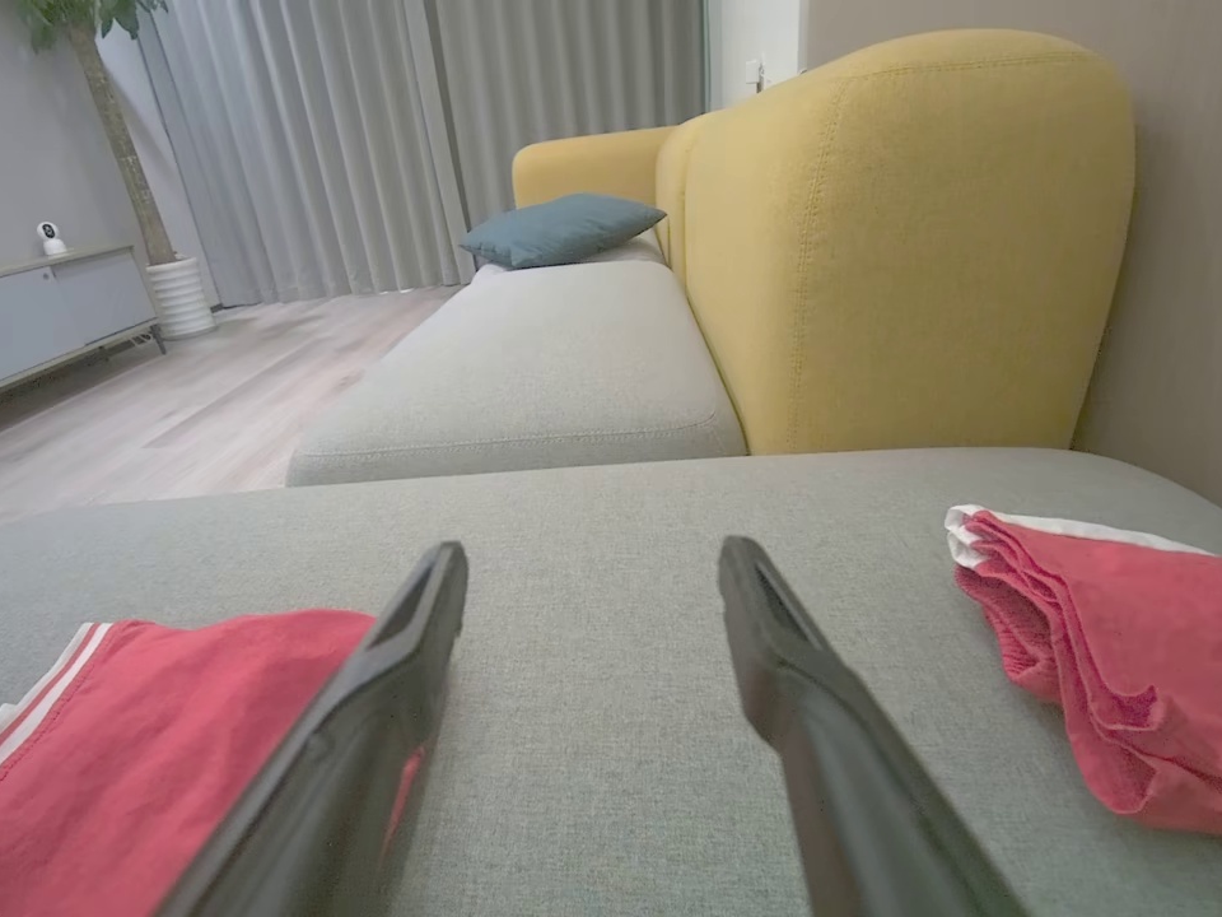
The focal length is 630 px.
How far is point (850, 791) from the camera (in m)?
0.065
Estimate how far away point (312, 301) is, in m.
3.820
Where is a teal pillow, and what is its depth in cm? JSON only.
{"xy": [563, 231], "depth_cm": 168.9}
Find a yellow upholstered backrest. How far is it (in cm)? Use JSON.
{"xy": [908, 201], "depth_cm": 51.7}
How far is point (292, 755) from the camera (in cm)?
6.8
